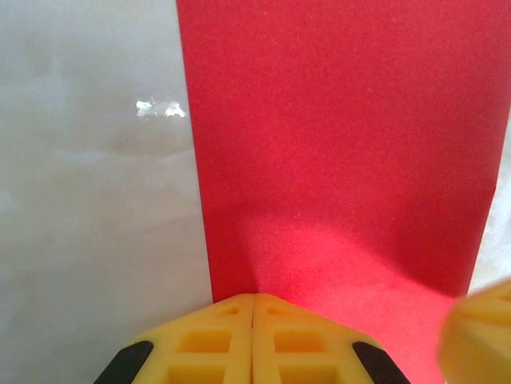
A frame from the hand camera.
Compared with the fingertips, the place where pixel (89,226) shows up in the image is higher.
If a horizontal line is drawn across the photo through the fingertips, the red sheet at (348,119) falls above it.
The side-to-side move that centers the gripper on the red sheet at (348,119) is 25 mm right.
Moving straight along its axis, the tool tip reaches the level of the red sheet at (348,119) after 14 mm.
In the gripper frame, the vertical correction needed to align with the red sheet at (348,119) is 53 mm up.
